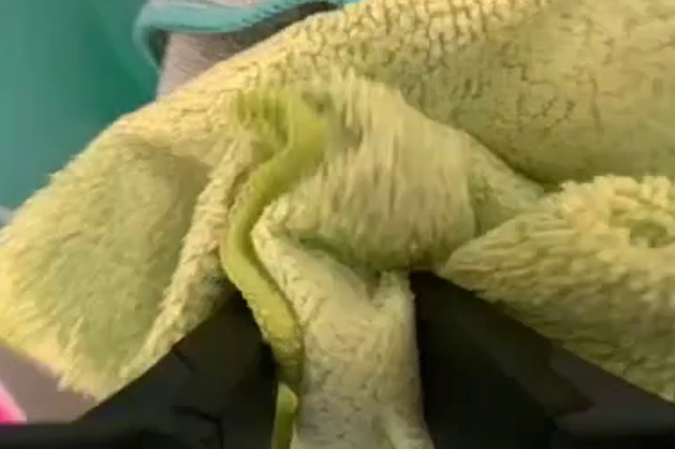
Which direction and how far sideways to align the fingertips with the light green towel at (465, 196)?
Should be 1.8 cm to the right.

